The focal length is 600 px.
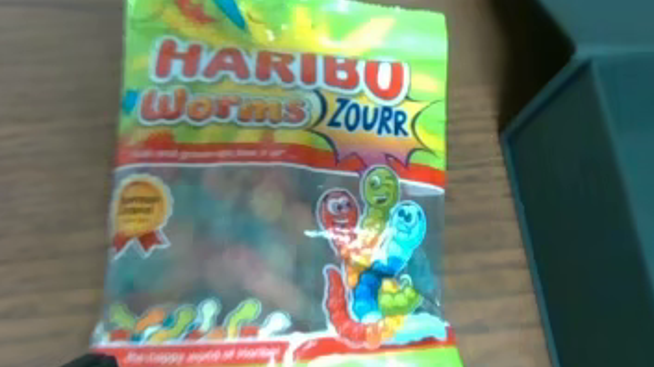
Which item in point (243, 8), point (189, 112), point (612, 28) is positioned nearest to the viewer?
point (612, 28)

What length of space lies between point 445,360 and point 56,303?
5.89 inches

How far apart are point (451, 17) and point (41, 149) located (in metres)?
0.194

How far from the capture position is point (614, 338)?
20.7 centimetres

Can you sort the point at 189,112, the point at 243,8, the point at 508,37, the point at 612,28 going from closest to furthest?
the point at 612,28 < the point at 189,112 < the point at 243,8 < the point at 508,37

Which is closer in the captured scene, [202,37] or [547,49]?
[202,37]

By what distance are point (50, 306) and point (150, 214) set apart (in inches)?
2.04

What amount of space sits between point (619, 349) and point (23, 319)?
0.219m

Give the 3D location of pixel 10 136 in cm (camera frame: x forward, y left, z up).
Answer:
(25.7, 12.5, 1.9)

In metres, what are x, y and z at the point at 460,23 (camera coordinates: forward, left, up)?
(0.297, -0.068, 0.081)

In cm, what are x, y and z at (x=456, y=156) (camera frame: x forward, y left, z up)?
(27.6, -6.1, 1.3)

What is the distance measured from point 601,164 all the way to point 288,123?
0.123 m

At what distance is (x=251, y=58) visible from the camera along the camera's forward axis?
0.857 ft

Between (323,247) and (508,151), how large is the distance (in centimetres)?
10.2

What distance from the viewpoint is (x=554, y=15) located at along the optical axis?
0.218 metres

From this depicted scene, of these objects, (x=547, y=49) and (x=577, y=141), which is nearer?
(x=577, y=141)

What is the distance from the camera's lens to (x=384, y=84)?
26.8cm

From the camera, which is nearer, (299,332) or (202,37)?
(299,332)

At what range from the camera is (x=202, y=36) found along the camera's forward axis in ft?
0.863

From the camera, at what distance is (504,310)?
25.7 cm

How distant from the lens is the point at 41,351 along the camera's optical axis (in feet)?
0.773

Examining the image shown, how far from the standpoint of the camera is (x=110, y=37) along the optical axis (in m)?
0.274

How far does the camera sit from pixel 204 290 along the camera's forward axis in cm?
22.7
